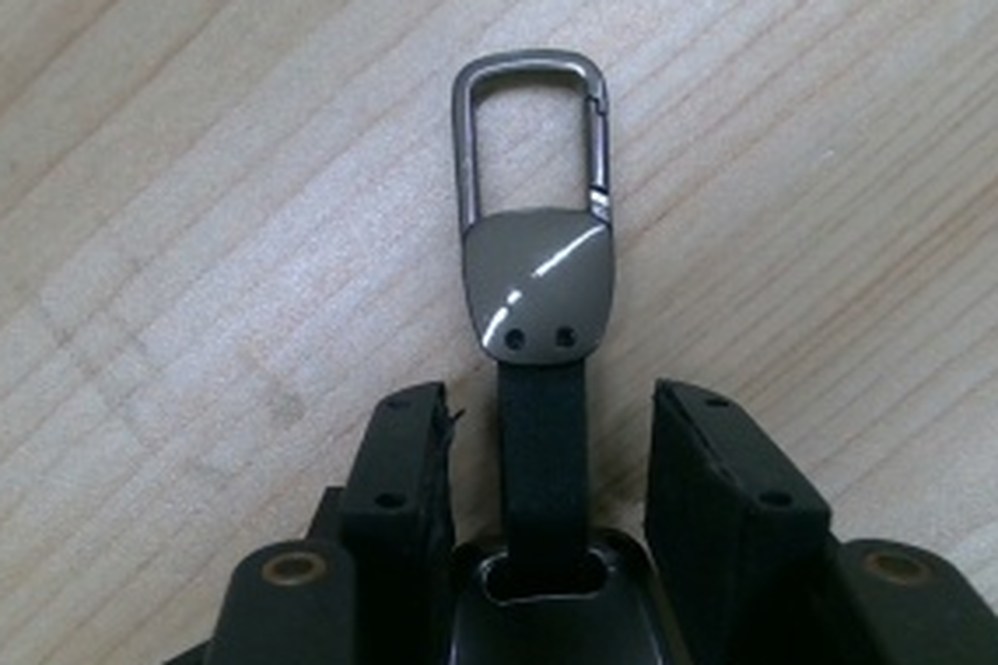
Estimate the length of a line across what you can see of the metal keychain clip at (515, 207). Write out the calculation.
Actual span ≈ 2.1 cm
Opposite edges: (459, 210), (606, 204)
Apparent span = √((606 - 459)² + (210 - 204)²) = 147 px
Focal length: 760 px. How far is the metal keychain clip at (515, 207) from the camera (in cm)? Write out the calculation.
Depth = focal length × actual span / apparent span = 760 × 2.1 / 147 = 10.9 cm
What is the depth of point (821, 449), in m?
0.114
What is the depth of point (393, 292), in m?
0.113
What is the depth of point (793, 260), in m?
0.110
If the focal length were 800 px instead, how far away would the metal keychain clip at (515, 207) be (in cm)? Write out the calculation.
Depth = focal length × actual span / apparent span = 800 × 2.1 / 147 = 11.4 cm
